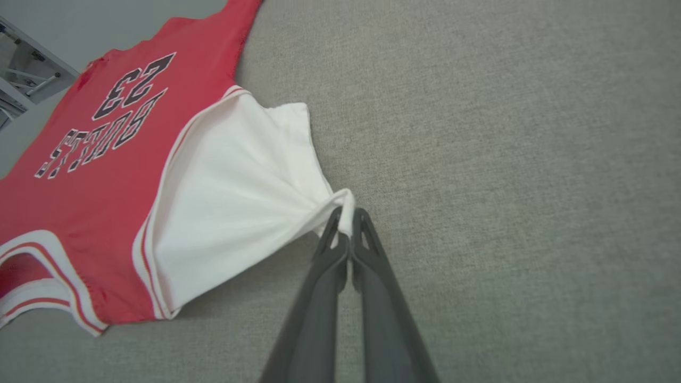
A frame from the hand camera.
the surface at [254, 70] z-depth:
0.221 m.
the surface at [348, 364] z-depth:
0.115 m.
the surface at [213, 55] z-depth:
0.229 m.
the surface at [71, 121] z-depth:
0.281 m.
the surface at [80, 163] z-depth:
0.223 m.
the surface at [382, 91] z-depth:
0.169 m.
